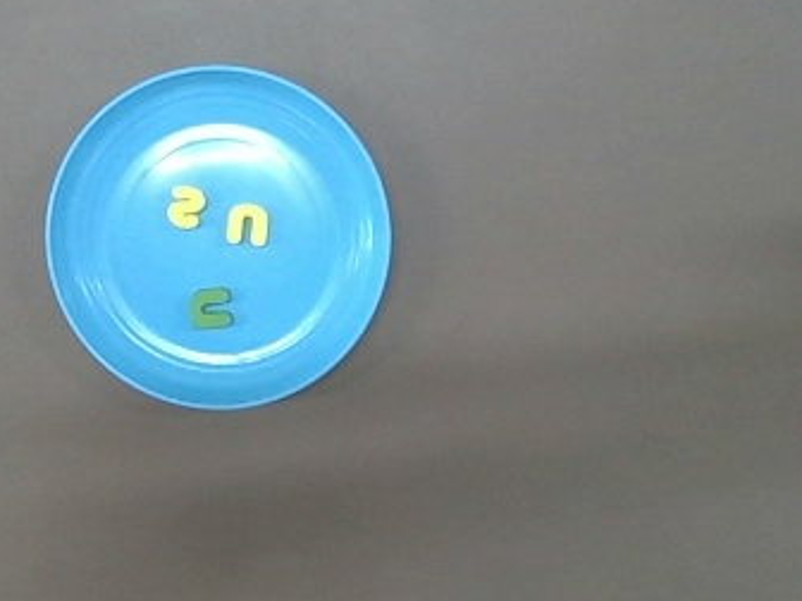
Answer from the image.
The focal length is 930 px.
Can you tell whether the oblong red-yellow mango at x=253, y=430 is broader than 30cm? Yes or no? I can't tell, because I don't see any oblong red-yellow mango.
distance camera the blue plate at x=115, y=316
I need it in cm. About 54.9cm.
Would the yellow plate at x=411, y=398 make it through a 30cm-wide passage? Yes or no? I'd need a view that shows the yellow plate, and this one doesn't.
